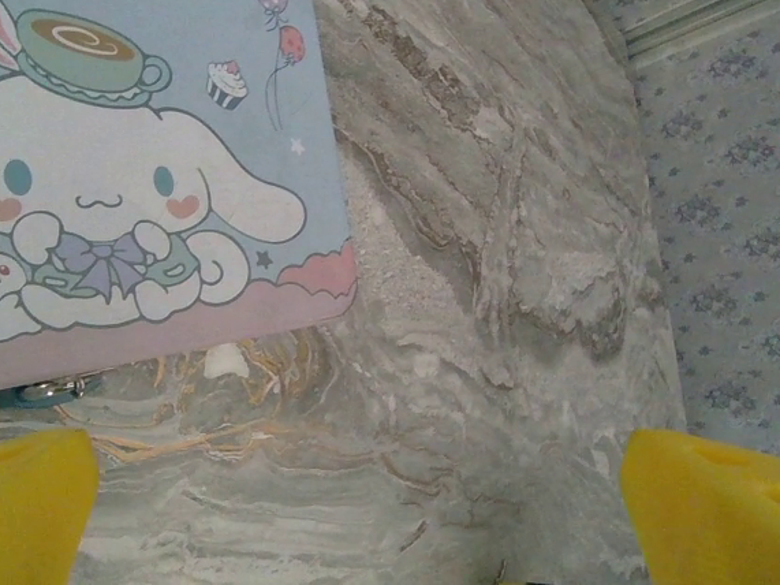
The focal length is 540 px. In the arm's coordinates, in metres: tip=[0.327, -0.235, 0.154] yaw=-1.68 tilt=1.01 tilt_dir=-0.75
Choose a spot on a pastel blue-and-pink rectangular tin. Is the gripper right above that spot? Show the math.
Pastel blue-and-pink rectangular tin: at (109, 134)
Where the gripper would land: (90, 439)
Gap right in the image: about -0.031 m, ignoring height (the point only appears right of the landing spot because of the viewpoint)
Gap up in the image: about 0.076 m
Image right, in the arm's axes = (cos(yaw), sin(yaw)) = (cos(-1.68), sin(-1.68)) = (-0.109, -0.994)
Image up, in the arm's axes = (-sin(yaw), cos(yaw)) = (0.994, -0.109)
Move = gap right * image right + gap up * image up = -0.031 * (-0.109, -0.994) + 0.076 * (0.994, -0.109) = (0.079, 0.023) m
New position = tip + move = (0.327, -0.235) + (0.079, 0.023) = (0.406, -0.212) m
Distance to move = sqrt(0.079^2 + 0.023^2) = 0.082 m
Lined up (within 0.02 m)? 0.082 >= 0.02, so no
